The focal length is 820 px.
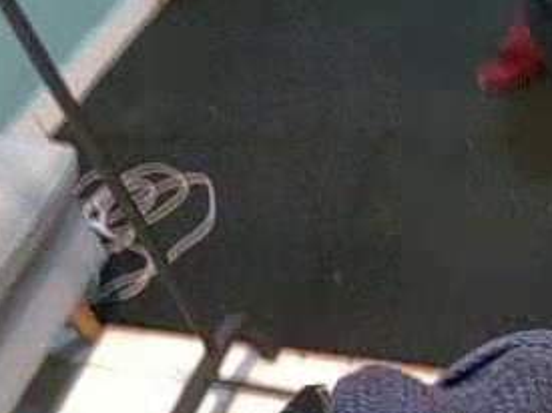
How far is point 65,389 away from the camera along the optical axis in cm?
116.5

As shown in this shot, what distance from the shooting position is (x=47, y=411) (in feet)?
3.746

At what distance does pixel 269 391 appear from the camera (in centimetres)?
97.3

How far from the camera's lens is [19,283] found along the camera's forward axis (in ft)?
2.993

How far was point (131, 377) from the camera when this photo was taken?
1142 mm

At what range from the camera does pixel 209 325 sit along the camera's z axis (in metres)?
1.169

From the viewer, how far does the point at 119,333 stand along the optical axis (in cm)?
121.5

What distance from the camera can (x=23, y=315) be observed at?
2.984 ft

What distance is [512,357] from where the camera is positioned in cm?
9.2
